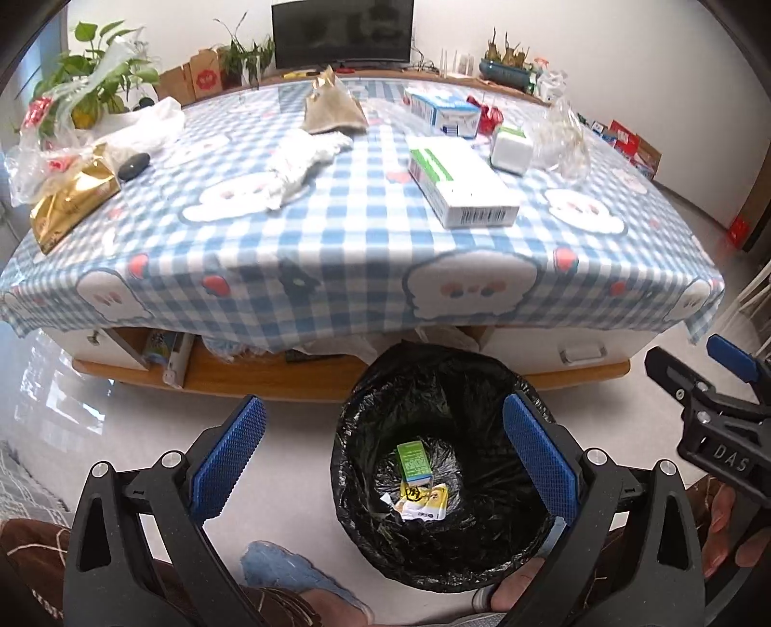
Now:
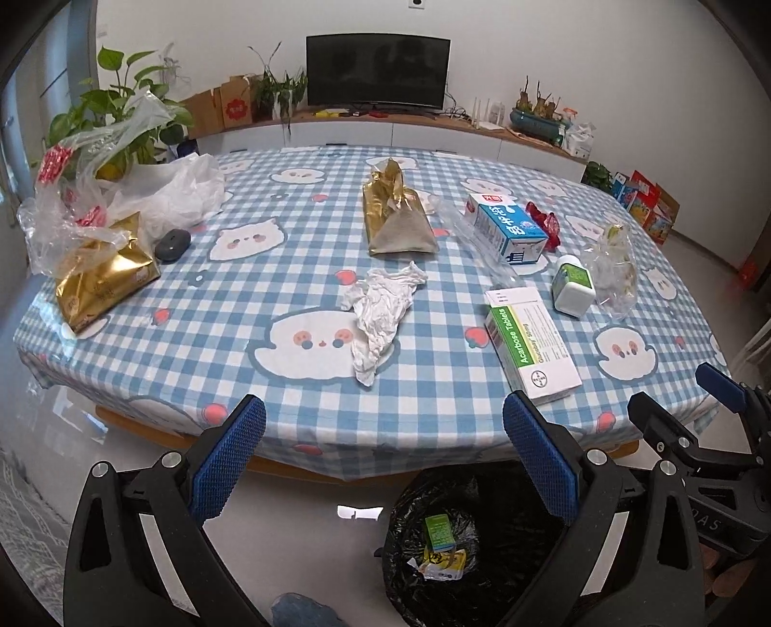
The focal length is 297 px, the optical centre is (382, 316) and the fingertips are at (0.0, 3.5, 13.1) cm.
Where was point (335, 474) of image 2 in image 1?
[255, 336]
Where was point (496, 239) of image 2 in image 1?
[427, 115]
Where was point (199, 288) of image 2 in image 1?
[150, 187]
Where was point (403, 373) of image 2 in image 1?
[314, 202]
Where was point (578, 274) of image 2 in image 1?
[512, 130]
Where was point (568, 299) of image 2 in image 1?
[503, 151]
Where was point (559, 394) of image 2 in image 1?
[493, 215]
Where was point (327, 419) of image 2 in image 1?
[232, 242]
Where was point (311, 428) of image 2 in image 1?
[215, 252]
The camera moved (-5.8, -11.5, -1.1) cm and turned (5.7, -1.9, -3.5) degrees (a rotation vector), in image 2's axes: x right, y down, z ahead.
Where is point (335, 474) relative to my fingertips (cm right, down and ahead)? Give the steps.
Same point in image 1: (255, 336)
Lens distortion: too large to triangulate
Estimated depth ≈ 25.3 cm
Right of the camera ≈ -4.5 cm
Down from the camera ≈ 15.1 cm
From the fingertips = (right, down, depth) - fingertips = (-4.5, 15.1, 25.3) - (0.0, 3.5, 13.1) = (-4.5, 11.6, 12.2) cm
Between the fingers? no
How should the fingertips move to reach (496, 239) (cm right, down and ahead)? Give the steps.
Same point in image 1: (427, 115)
Lens distortion: too large to triangulate
Estimated depth ≈ 32.5 cm
Right of the camera ≈ 13.5 cm
Down from the camera ≈ -9.1 cm
From the fingertips = (right, down, depth) - fingertips = (13.5, -9.1, 32.5) - (0.0, 3.5, 13.1) = (13.5, -12.6, 19.4) cm
Between the fingers? no
